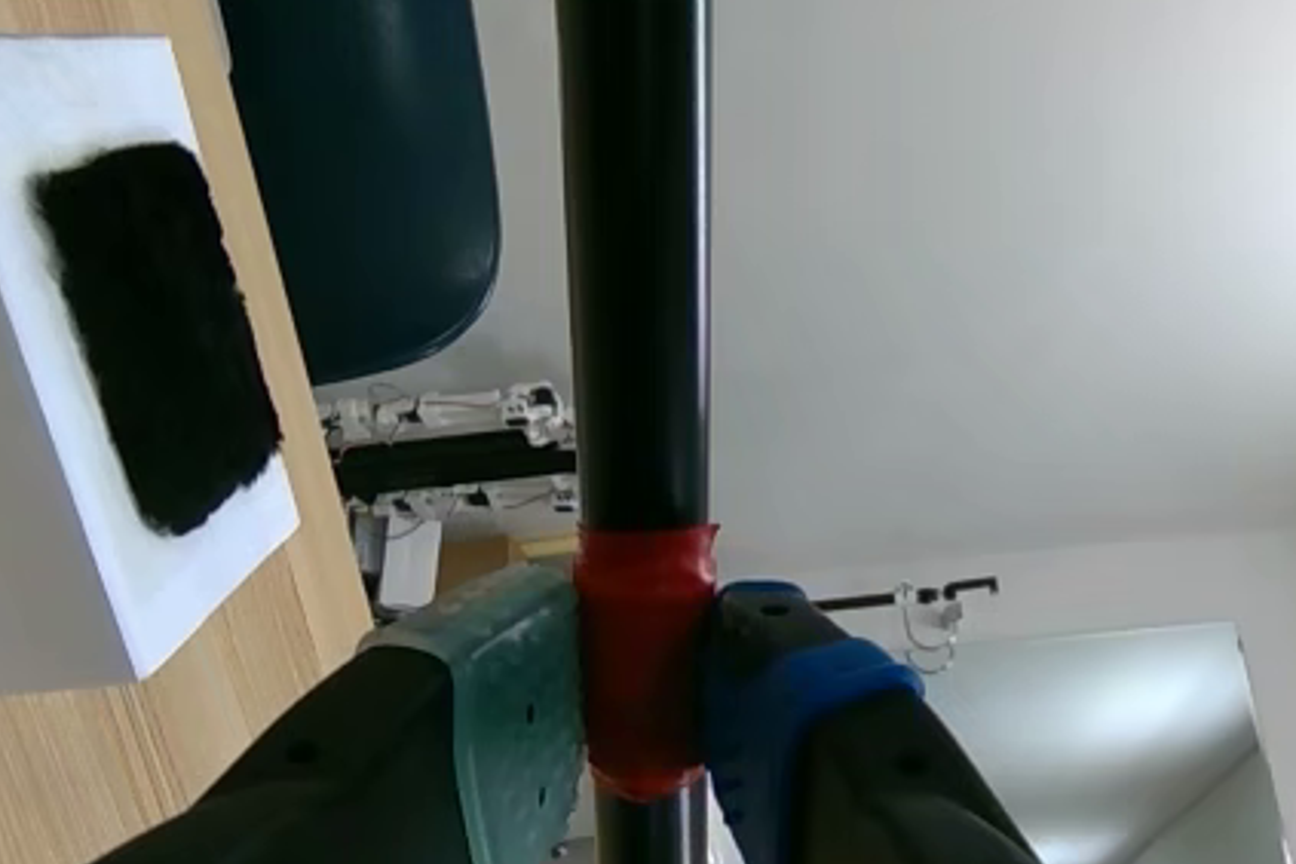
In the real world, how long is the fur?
about 9.2 centimeters
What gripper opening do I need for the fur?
about 4.0 centimeters
